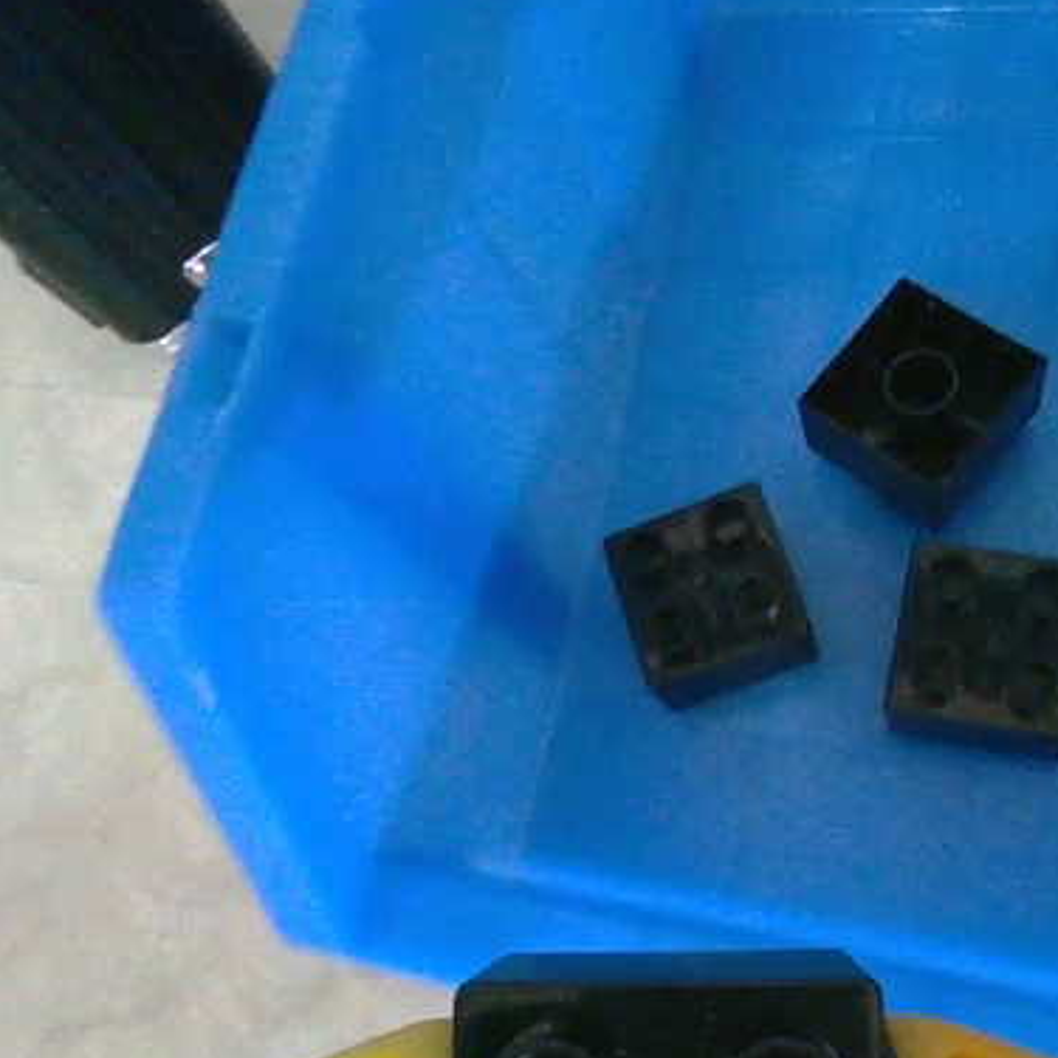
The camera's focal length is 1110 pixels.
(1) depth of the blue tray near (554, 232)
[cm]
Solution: 19.8cm.
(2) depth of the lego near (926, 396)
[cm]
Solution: 21.1cm.
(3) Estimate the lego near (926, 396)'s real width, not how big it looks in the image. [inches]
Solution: 1.4in.
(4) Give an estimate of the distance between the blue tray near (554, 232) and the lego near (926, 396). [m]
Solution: 0.076m.
